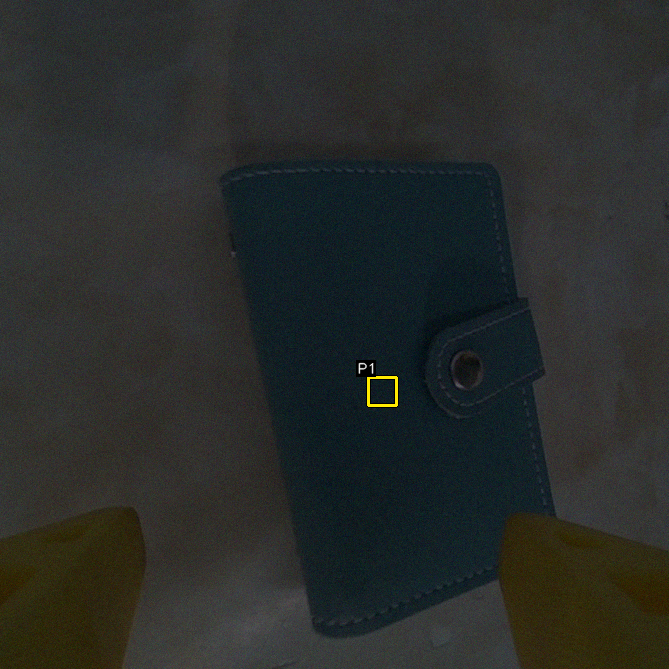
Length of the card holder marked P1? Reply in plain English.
The estimated length of the card holder marked P1 is 10.5 centimeters.
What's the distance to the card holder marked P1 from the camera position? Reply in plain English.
In this image, the depth of the card holder marked P1 is roughly 12.6 centimeters.
